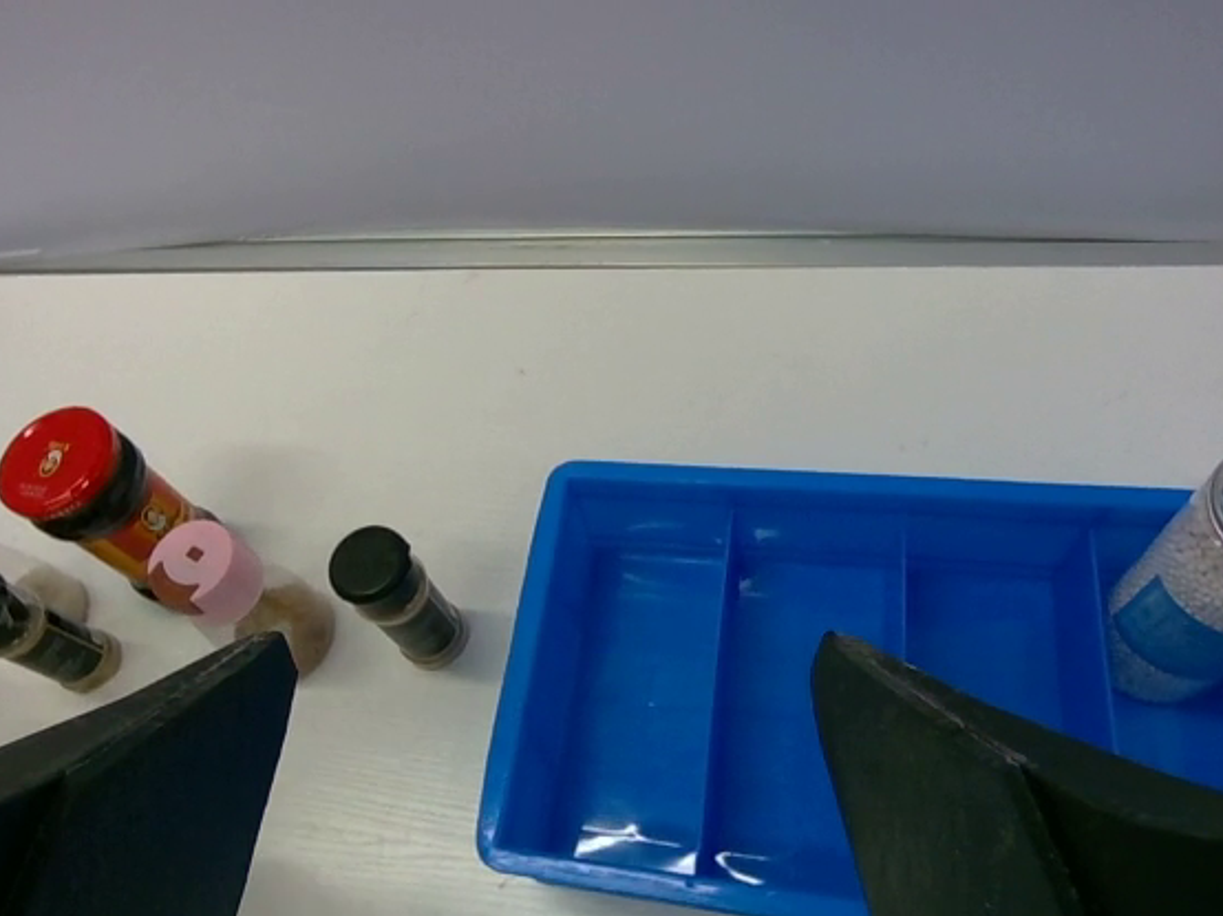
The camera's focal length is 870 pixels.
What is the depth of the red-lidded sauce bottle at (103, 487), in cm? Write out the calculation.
Physical size ~ 6.0 cm
Edge pixels: (63, 539), (135, 447)
Size in pixels = sqrt((135 - 63)**2 + (539 - 447)**2) = 117 px
Depth = focal length * physical size / size in pixels = 870 * 6.0 / 117 = 44.6 cm
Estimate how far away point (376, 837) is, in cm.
45.5
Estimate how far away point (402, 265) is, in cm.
65.5
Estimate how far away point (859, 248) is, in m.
0.579
